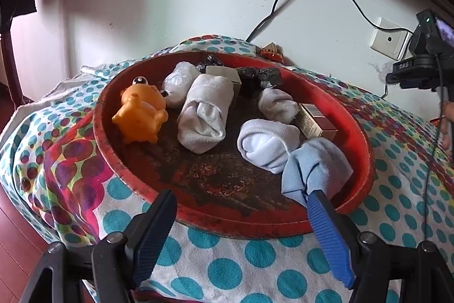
1. Could you estimate how far the round red tray seen at 227,197 is from the camera? (Unit: cm)
about 19.2 cm
2. will need to grip the white towel seen at 203,116, how wide is it
(Unit: cm)
about 4.7 cm
3. What's the camera's distance to the tan box seen at 313,124? (Unit: cm)
about 27.6 cm
4. Need depth of the white towel seen at 203,116 from the camera. (Unit: cm)
about 21.5 cm
5. Estimate the physical length of the white towel seen at 203,116 from the picture. (Unit: cm)
about 8.6 cm
6. Report the depth value at the orange frog toy seen at 142,116. (Unit: cm)
about 19.3 cm
